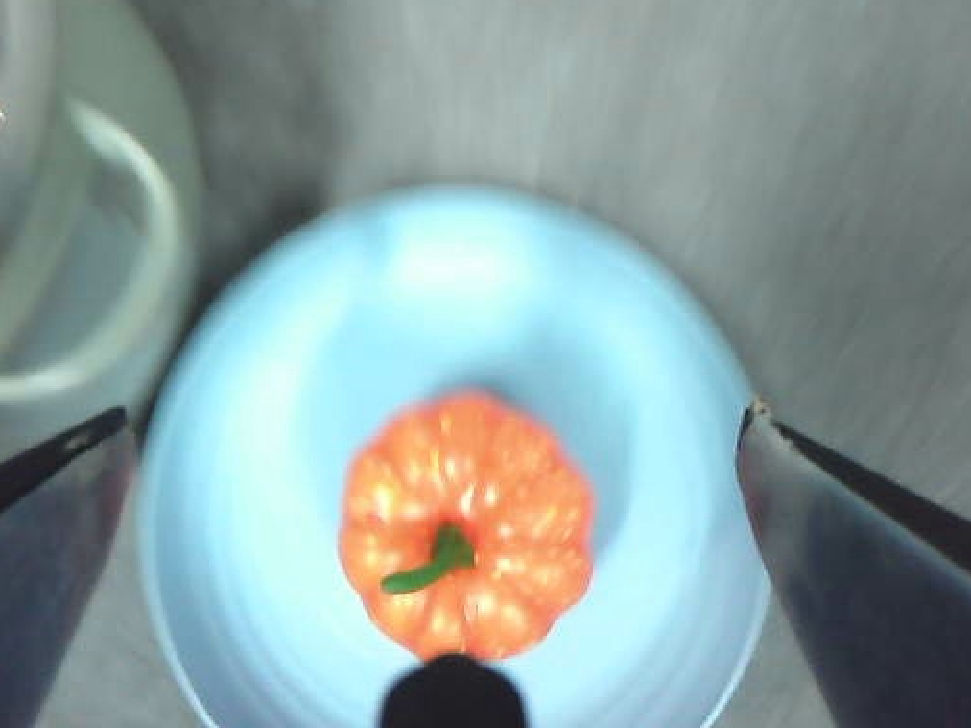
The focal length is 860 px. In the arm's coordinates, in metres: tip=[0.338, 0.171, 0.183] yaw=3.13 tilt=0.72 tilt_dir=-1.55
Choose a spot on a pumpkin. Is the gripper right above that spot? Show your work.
Pumpkin: pixel (467, 523)
Spot straight below the gripper: (445, 497)
Error right in the picture ≈ 0.006 m
Error up in the picture ≈ -0.007 m
Picture right, in the arm's axes = (cos(yaw), sin(yaw)) = (cos(3.13), sin(3.13)) = (-1.000, 0.012)
Picture up, in the arm's axes = (-sin(yaw), cos(yaw)) = (-0.012, -1.000)
Move = error right × picture right + error up × picture up = 0.006 × (-1.000, 0.012) + (-0.007) × (-0.012, -1.000) = (-0.006, 0.007) m
New position = tip + move = (0.338, 0.171) + (-0.006, 0.007) = (0.332, 0.178) m
Length of the move = √((-0.006)² + 0.007²) = 0.009 m
Lined up (within 0.02 m)? 0.009 < 0.02, so yes
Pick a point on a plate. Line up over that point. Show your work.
Plate: pixel (273, 385)
Spot straight below the gripper: (445, 497)
Error right in the picture ≈ -0.062 m
Error up in the picture ≈ 0.043 m
Picture right, in the arm's axes = (cos(yaw), sin(yaw)) = (cos(3.13), sin(3.13)) = (-1.000, 0.012)
Picture up, in the arm's axes = (-sin(yaw), cos(yaw)) = (-0.012, -1.000)
Move = error right × picture right + error up × picture up = -0.062 × (-1.000, 0.012) + 0.043 × (-0.012, -1.000) = (0.061, -0.044) m
New position = tip + move = (0.338, 0.171) + (0.061, -0.044) = (0.399, 0.127) m
Length of the move = √(0.061² + (-0.044)²) = 0.075 m
Lined up already (within 0.02 m)? 0.075 ≥ 0.02, so no
